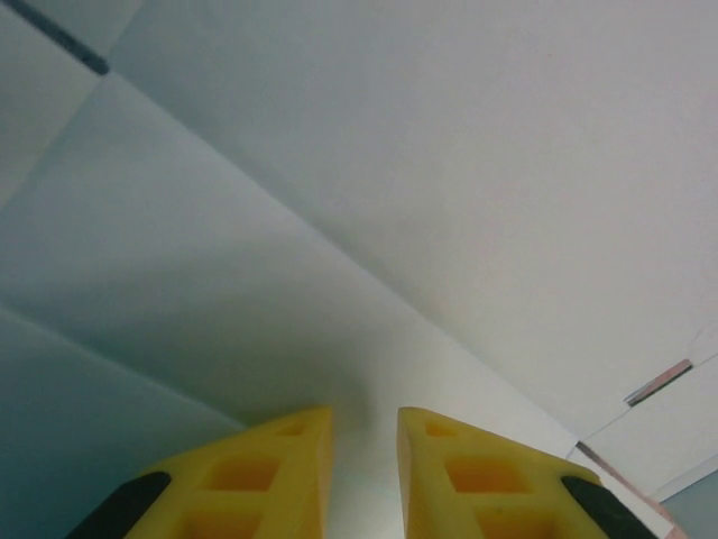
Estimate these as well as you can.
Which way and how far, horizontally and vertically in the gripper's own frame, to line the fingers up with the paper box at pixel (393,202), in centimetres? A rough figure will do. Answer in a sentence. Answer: The sideways and vertical offset from the gripper's axis to the paper box at pixel (393,202) is 1cm to the right and 5cm up.
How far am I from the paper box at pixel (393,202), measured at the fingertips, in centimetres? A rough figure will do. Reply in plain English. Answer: Straight-line range from the fingertips to the paper box at pixel (393,202): 5cm.
